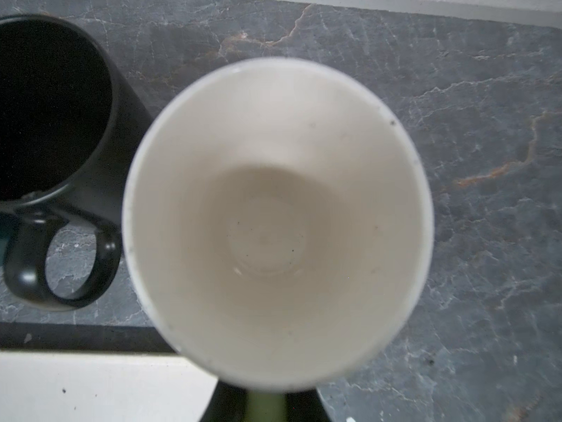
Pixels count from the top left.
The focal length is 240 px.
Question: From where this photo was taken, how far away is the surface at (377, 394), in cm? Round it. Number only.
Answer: 18

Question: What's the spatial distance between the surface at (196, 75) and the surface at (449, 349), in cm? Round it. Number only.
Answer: 30

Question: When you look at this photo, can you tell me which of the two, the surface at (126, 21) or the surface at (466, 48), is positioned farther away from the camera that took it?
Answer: surface at (466, 48)

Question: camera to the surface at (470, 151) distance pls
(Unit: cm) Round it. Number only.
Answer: 22

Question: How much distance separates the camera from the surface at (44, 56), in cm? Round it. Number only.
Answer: 11

